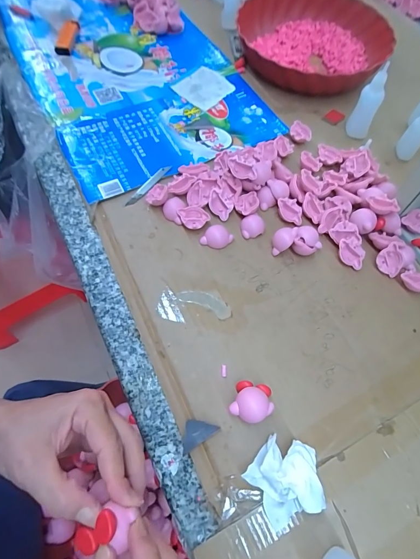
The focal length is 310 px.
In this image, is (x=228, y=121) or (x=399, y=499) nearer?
(x=399, y=499)

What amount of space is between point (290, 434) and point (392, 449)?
9.2 centimetres

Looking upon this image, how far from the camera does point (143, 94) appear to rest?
1.545 ft

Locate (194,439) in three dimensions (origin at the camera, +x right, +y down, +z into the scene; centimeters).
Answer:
(-1.3, 13.9, 26.8)

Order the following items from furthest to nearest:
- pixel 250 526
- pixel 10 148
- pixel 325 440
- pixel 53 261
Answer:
pixel 53 261 → pixel 10 148 → pixel 325 440 → pixel 250 526

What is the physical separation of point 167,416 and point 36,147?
0.376 m

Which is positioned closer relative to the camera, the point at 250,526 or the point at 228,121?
the point at 250,526

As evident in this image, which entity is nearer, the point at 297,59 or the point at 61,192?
the point at 61,192

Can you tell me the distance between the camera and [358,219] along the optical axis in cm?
35.8

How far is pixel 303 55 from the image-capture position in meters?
0.523

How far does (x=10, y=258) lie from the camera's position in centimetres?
118.2

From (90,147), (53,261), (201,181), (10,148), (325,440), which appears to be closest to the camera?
(325,440)

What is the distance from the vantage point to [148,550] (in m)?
0.182

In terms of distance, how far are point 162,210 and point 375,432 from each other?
0.319 m

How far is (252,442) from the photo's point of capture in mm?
273

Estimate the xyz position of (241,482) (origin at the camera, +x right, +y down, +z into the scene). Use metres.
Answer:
(0.027, 0.172, 0.258)

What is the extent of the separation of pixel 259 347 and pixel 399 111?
424mm

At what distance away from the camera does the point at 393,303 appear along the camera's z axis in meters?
0.336

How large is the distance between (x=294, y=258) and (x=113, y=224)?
0.216m

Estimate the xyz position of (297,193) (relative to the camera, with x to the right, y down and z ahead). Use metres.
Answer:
(0.107, -0.105, 0.380)

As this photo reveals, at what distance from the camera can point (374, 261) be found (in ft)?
1.163

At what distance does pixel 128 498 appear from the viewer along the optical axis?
19.9cm

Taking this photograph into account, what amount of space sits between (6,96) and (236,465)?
0.574 meters
